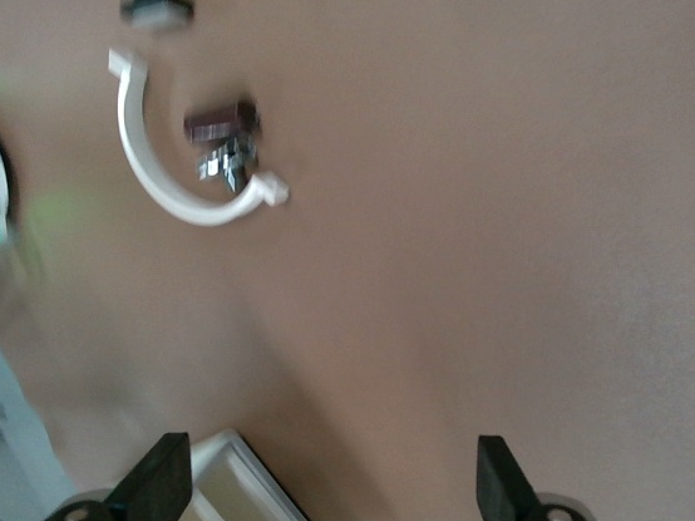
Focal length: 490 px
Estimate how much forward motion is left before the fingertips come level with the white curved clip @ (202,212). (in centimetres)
30.5cm more.
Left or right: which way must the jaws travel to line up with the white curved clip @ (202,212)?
For the white curved clip @ (202,212), it's left.
